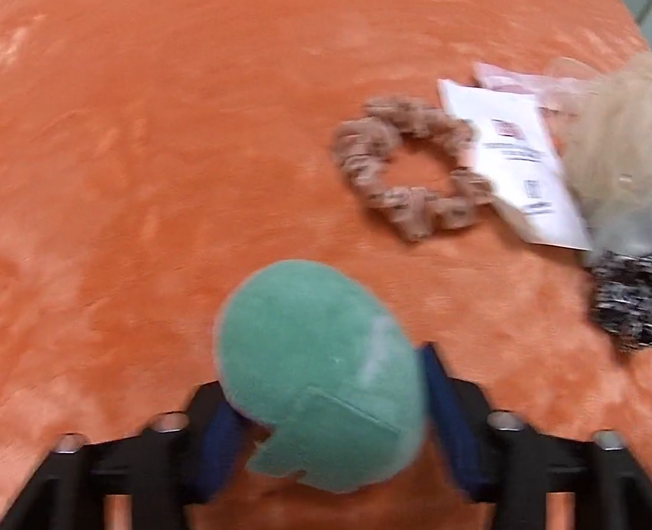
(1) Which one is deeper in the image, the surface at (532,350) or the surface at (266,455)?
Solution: surface at (532,350)
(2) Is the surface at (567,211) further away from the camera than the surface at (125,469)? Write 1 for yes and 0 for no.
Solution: 1
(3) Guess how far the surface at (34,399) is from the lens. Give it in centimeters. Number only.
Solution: 10.1
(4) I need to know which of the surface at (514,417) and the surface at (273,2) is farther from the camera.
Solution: surface at (273,2)
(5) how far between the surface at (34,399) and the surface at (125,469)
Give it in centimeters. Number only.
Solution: 7.4
